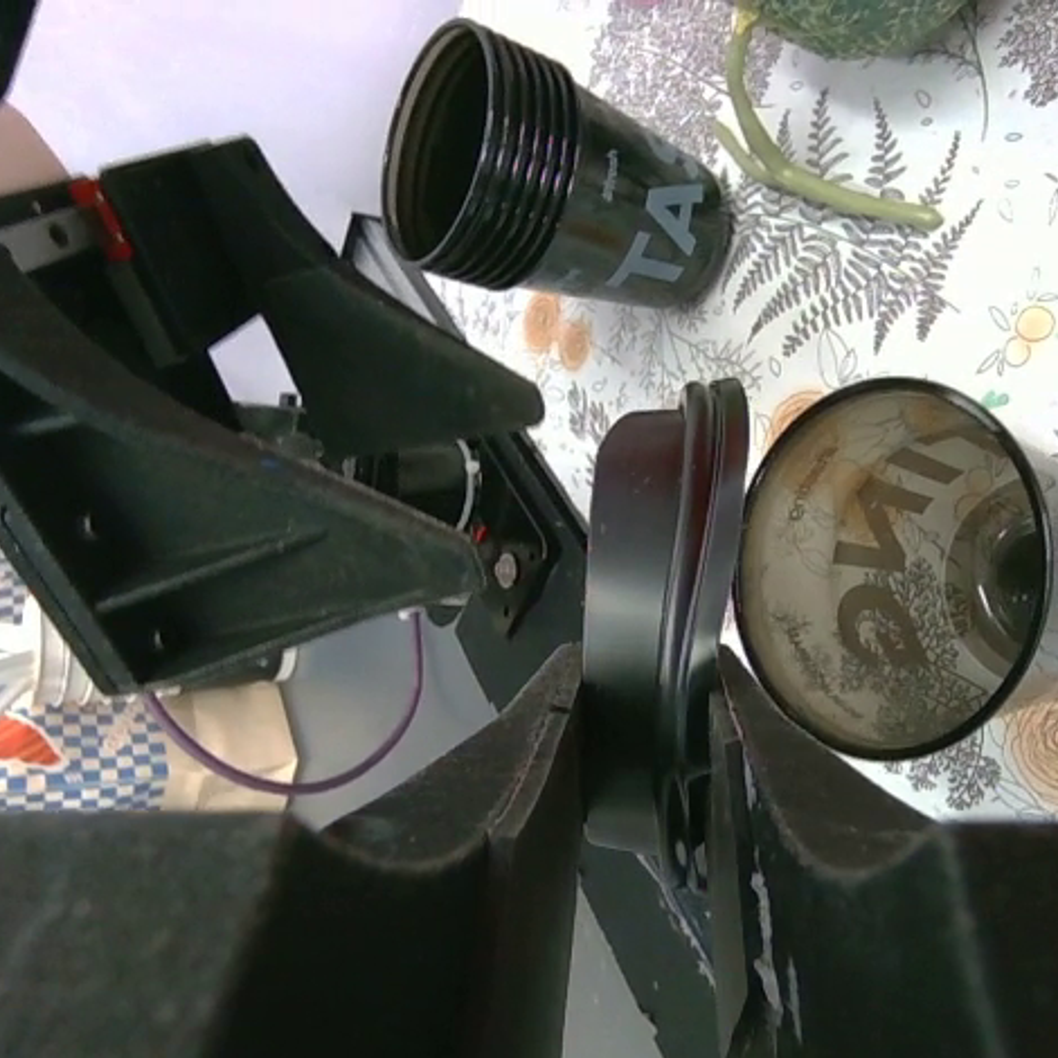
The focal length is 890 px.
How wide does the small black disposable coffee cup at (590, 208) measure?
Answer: 7.5 cm
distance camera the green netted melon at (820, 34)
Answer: 27.0 cm
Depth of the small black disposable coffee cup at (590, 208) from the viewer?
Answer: 32.5 cm
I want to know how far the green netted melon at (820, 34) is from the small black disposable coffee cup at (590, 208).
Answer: 9.8 cm
